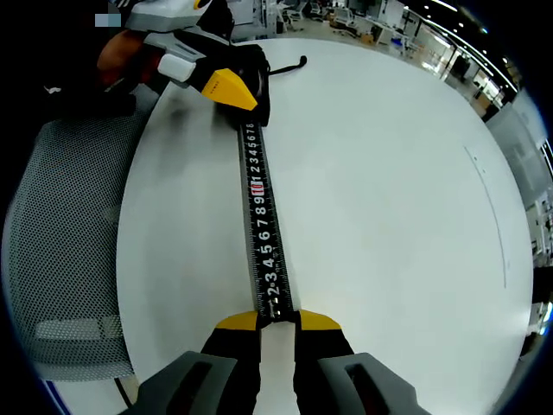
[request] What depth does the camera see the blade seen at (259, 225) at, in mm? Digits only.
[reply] 131
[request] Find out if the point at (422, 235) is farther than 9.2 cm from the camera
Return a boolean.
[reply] True
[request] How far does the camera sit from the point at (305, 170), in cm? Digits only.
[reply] 17
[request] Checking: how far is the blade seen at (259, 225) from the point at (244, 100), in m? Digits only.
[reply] 0.12
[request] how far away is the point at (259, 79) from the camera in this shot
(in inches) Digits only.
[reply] 6
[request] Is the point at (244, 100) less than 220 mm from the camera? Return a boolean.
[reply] True
